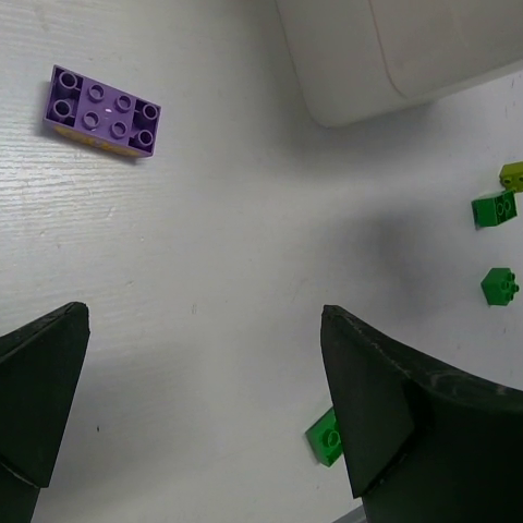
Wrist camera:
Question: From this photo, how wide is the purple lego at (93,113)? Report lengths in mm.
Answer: 34 millimetres.

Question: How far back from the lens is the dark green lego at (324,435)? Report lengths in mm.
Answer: 340 millimetres.

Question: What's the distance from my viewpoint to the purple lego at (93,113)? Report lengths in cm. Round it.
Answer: 23 centimetres.

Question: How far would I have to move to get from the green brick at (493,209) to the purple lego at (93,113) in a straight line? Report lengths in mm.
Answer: 431 millimetres.

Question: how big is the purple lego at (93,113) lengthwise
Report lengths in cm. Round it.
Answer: 6 centimetres.

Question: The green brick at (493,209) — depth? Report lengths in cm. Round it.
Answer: 46 centimetres.

